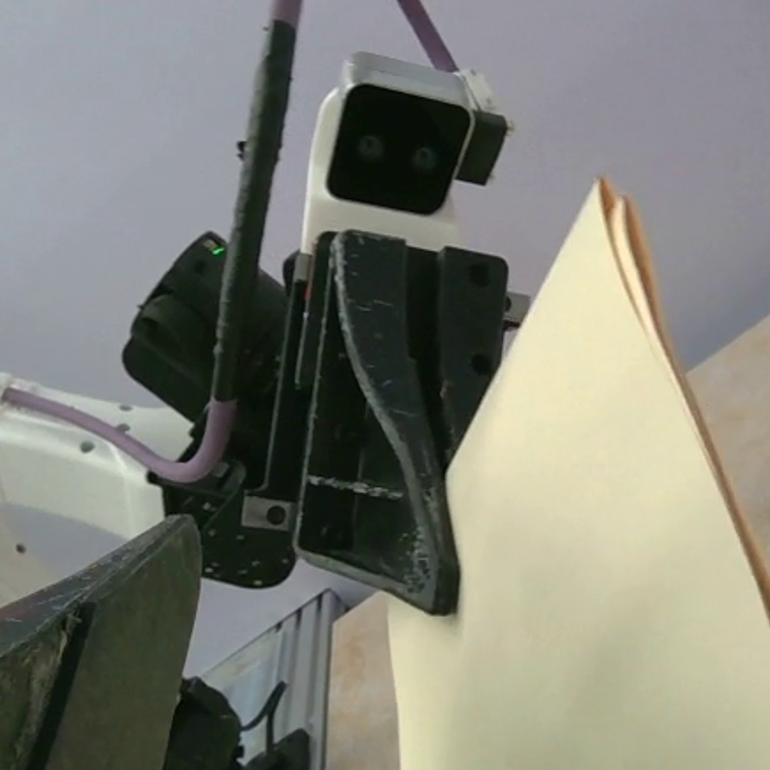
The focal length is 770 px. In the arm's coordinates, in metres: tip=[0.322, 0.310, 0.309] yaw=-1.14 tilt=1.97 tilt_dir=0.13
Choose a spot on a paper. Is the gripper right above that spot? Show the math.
Paper: pixel (615, 719)
Going straight down, the gripper lands at: (460, 618)
Gap right in the image ≈ 0.025 m
Gap up in the image ≈ -0.052 m
Image right, in the arm's axes = (cos(yaw), sin(yaw)) = (cos(-1.14), sin(-1.14)) = (0.418, -0.909)
Image up, in the arm's axes = (-sin(yaw), cos(yaw)) = (0.909, 0.418)
Move = gap right × image right + gap up × image up = 0.025 × (0.418, -0.909) + (-0.052) × (0.909, 0.418) = (-0.037, -0.044) m
Target = tip + move = (0.322, 0.310) + (-0.037, -0.044) = (0.285, 0.266) m
Distance to move = √((-0.037)² + (-0.044)²) = 0.057 m
Lined up (within 0.02 m)? 0.057 ≥ 0.02, so no
